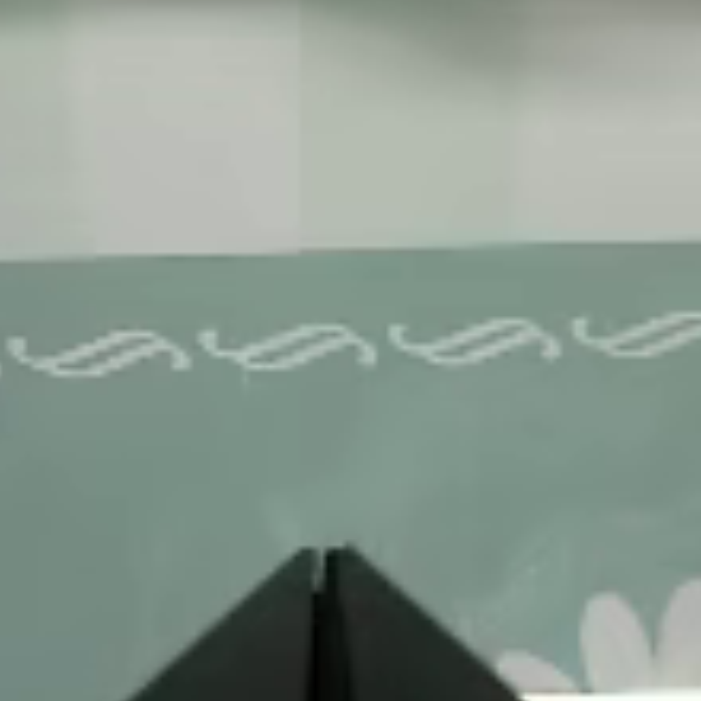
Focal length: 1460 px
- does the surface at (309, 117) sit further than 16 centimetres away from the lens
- Yes
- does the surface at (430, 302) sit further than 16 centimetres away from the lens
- Yes
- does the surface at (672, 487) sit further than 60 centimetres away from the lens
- No
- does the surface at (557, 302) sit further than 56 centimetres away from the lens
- No
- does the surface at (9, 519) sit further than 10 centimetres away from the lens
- Yes
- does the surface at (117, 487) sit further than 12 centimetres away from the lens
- Yes
